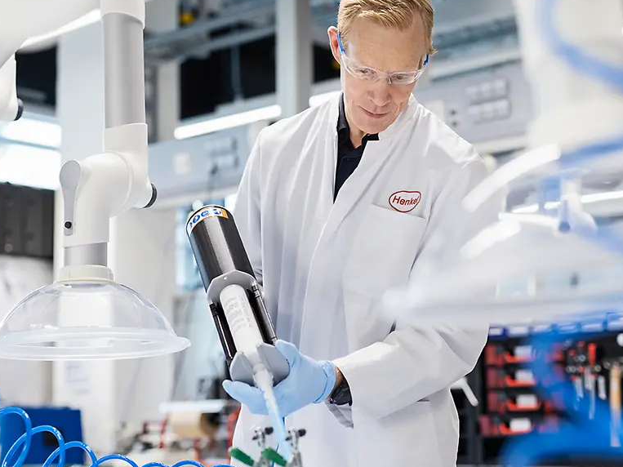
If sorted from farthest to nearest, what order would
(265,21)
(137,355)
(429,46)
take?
(265,21)
(429,46)
(137,355)

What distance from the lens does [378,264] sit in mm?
1614

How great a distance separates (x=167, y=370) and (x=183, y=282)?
1.98 metres

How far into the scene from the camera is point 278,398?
1.21 meters

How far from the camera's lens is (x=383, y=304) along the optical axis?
1.54 m

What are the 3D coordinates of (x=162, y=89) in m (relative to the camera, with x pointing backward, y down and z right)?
(-6.04, -0.88, -0.91)

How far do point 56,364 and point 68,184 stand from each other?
425cm

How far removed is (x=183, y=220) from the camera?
20.3 ft

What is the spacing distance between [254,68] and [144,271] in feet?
11.3

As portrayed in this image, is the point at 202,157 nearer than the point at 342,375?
No

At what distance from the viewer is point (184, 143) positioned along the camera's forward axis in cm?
463

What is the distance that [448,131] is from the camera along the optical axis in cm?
171

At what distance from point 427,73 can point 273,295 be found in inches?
140

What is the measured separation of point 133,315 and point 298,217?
24.4 inches

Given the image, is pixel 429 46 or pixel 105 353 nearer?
pixel 105 353

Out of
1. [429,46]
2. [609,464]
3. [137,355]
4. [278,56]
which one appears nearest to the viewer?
[137,355]

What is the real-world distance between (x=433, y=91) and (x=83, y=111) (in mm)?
2047

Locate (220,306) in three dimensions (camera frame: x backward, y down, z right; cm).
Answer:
(-118, 9, -11)

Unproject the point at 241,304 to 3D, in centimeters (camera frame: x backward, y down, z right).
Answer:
(-115, 8, -8)

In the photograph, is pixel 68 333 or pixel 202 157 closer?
pixel 68 333

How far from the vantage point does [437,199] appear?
1.62 metres

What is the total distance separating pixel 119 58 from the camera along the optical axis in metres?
1.30

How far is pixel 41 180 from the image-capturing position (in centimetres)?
884
